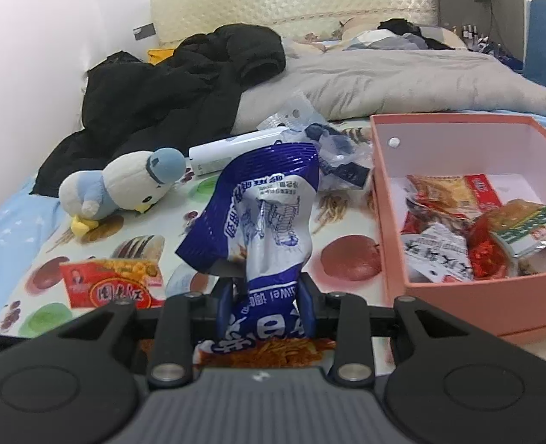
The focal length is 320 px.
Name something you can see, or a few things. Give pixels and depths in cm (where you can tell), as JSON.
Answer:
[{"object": "plush penguin", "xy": [119, 192], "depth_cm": 50.4}, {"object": "empty blue wrapper", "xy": [338, 155], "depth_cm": 47.9}, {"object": "white tube", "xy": [232, 153]}, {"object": "black jacket", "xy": [180, 81], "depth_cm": 69.7}, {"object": "pink box", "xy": [419, 283]}]

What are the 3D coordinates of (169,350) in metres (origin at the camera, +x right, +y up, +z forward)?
(-0.023, -0.029, 0.065)

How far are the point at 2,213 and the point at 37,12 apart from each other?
1.292 meters

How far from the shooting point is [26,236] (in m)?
0.564

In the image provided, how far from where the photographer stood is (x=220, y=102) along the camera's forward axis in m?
0.724

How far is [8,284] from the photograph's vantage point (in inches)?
17.35

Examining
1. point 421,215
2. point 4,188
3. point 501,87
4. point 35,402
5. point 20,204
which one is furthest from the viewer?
point 4,188

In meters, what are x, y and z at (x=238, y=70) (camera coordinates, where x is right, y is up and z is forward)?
(-0.087, 0.387, 0.745)

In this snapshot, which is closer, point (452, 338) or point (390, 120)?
point (452, 338)

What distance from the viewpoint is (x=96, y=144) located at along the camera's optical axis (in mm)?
712

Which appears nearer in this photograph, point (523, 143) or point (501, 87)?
point (523, 143)

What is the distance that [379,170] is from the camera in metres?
0.361

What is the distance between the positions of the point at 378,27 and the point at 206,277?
155.4 centimetres

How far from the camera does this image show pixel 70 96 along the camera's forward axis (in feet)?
4.928

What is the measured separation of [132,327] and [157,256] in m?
0.408

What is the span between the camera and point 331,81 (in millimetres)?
722

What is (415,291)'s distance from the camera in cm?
20.7

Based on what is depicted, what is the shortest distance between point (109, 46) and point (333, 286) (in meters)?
2.320
